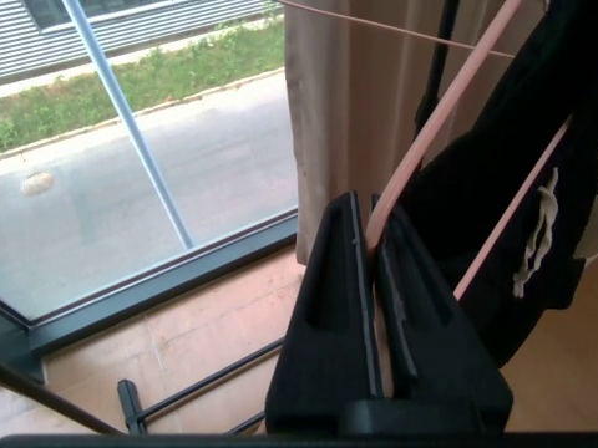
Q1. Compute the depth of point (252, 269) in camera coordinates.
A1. 1.44 m

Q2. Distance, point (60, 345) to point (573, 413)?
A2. 1.52 m

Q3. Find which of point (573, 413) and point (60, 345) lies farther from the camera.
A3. Point (60, 345)

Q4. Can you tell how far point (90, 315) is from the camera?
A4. 1.33 m

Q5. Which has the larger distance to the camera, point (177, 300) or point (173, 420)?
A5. Point (177, 300)

